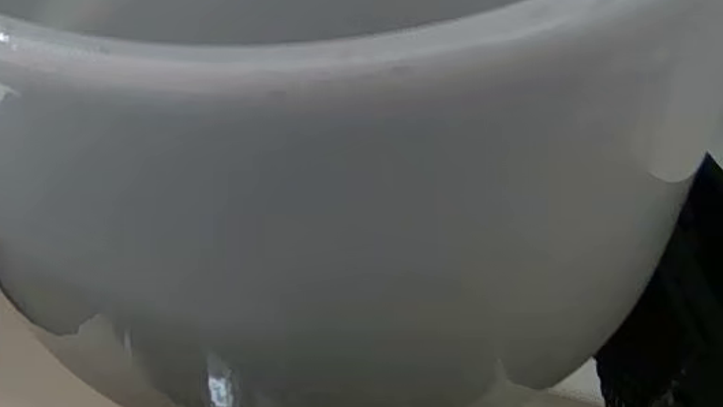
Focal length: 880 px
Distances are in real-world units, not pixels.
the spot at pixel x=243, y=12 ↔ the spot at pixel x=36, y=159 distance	6.4 centimeters
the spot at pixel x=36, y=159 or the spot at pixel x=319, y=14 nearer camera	the spot at pixel x=36, y=159
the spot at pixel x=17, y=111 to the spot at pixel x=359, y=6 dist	7.0 centimeters
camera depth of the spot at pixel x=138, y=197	5.8 centimeters
